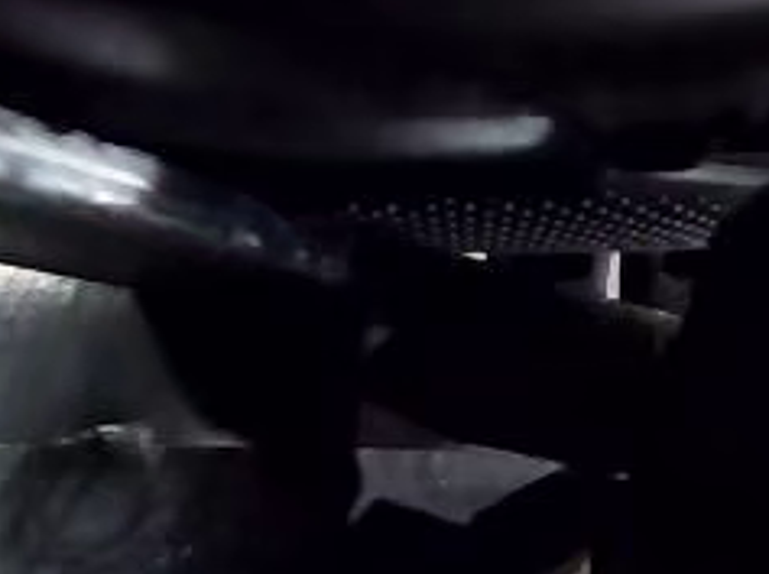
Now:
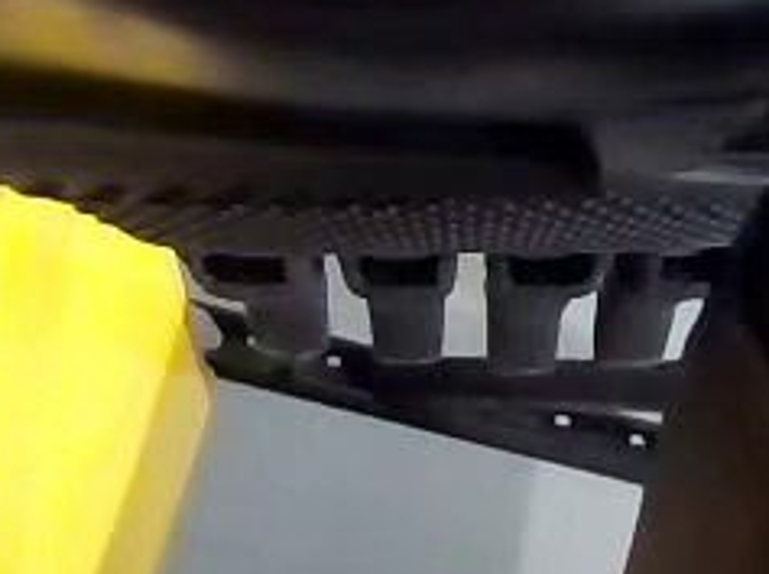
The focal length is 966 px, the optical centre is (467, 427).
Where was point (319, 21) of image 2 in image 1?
on the gripper
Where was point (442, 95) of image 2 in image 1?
on the gripper
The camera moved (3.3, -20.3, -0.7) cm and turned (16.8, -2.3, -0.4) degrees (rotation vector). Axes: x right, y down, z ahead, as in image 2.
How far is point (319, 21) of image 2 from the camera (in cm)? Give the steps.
Match in image 1: it moves with the camera, so can't triangulate
Estimated depth ≈ 4.9 cm
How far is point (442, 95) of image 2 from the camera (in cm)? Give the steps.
Match in image 1: it moves with the camera, so can't triangulate
Estimated depth ≈ 5.3 cm
